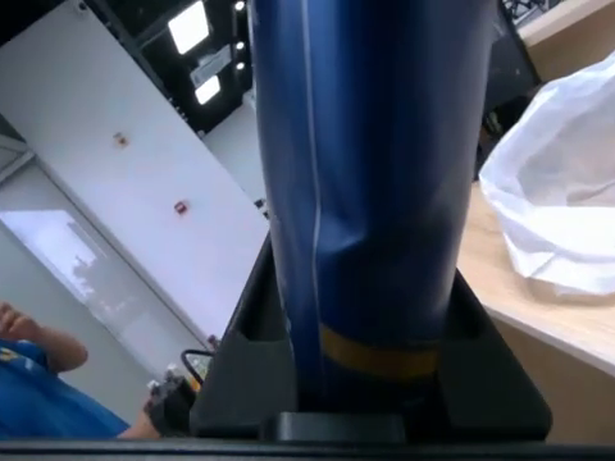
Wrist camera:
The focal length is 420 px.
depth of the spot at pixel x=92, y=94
Roughly 3.17 metres from the viewpoint.
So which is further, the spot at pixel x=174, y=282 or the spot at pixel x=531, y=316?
The spot at pixel x=174, y=282 sits farther back.
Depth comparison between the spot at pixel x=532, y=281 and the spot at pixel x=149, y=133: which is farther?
The spot at pixel x=149, y=133 sits farther back.
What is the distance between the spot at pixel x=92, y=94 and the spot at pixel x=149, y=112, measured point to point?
It's about 0.42 metres.
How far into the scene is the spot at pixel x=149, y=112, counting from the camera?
The depth is 3.25 metres.
